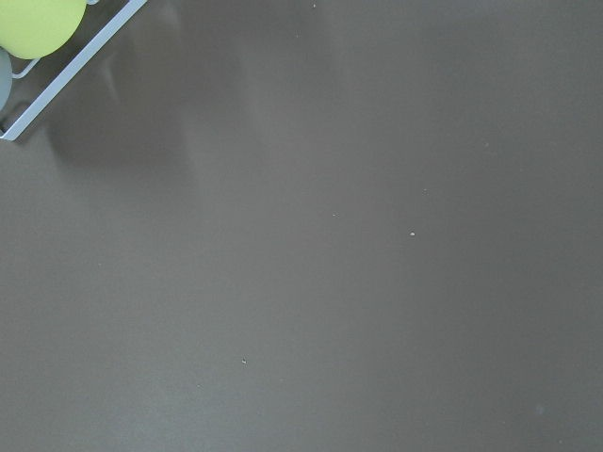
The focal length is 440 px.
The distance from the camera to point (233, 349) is 38.2 cm.
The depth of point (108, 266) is 38.3 cm.
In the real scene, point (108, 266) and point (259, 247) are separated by 13.3 cm, point to point.
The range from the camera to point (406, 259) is 37.2 cm.
